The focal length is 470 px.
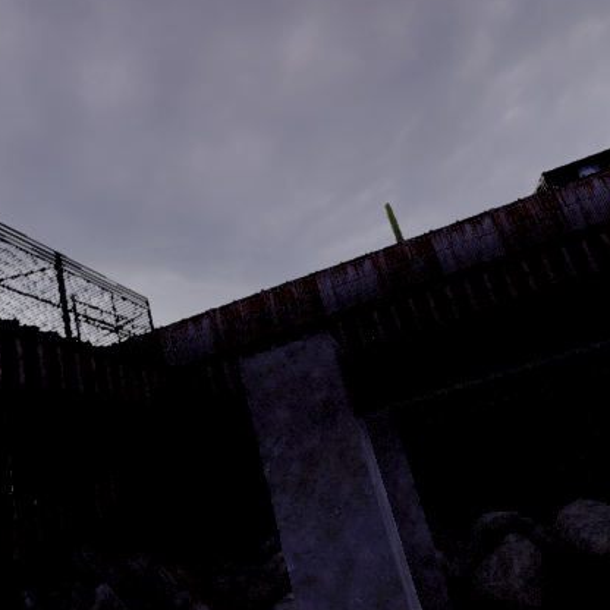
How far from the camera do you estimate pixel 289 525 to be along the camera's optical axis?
262cm

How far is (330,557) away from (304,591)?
9.4 inches

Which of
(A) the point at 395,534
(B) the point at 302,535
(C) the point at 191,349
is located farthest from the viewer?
(C) the point at 191,349

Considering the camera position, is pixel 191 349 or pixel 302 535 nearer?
pixel 302 535

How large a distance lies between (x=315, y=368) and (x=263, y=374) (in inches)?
13.4

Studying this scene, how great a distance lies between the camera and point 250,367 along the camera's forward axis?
116 inches

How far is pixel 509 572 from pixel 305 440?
6174 millimetres

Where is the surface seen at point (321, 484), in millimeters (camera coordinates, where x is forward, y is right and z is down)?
(2638, 98, 1051)

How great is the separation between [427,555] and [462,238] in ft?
35.7

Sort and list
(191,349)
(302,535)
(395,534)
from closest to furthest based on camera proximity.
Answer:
(302,535)
(395,534)
(191,349)

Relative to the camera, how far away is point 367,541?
8.19ft

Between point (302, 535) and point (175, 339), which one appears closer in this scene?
point (302, 535)

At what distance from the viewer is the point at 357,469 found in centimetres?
262

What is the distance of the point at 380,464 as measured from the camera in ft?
23.9

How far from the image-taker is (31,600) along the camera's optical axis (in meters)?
6.40

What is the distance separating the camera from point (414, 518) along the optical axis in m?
6.94

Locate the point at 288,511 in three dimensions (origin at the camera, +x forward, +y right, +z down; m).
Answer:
(2.64, -0.10, 1.21)

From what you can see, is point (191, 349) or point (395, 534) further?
point (191, 349)

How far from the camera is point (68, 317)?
1110 centimetres

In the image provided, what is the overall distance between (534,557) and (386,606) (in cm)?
622

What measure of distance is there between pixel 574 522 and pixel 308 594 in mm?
6886

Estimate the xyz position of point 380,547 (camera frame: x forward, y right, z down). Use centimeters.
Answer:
(247, 41, 134)

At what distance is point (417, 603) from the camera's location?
273 centimetres
